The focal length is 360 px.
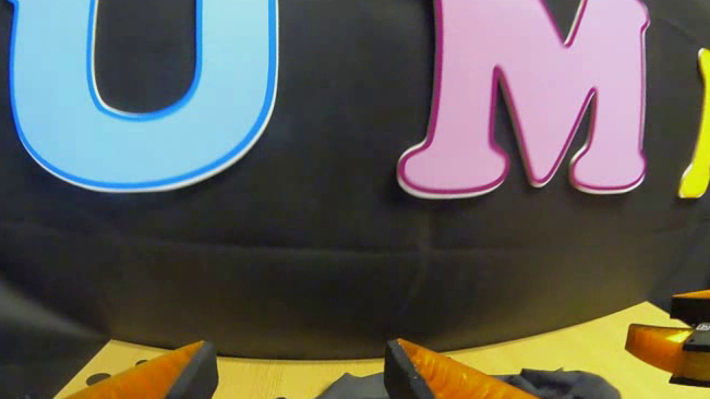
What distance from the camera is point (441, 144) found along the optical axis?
1.010ft

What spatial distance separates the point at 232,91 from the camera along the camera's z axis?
0.27 metres

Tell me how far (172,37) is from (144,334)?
1.440ft

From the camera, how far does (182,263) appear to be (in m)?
0.34

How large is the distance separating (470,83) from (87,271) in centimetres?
48.9

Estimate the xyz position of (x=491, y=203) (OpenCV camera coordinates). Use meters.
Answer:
(0.141, 0.005, 0.340)

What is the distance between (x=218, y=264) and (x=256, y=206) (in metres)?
0.09

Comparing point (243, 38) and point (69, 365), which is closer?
point (243, 38)

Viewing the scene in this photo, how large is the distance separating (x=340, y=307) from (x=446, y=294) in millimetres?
126

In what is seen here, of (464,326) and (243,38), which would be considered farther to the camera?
(464,326)

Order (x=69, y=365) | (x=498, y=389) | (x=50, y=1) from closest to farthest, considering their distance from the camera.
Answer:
(x=498, y=389)
(x=50, y=1)
(x=69, y=365)

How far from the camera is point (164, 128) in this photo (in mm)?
265

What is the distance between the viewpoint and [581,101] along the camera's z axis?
0.30 meters

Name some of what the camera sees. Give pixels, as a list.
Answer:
- yellow wooden table (587, 359)

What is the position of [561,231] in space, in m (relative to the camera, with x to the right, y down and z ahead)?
(0.250, 0.044, 0.368)

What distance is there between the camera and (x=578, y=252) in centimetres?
38.7

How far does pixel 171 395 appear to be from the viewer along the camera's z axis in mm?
87

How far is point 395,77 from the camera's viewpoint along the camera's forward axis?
28.5 cm
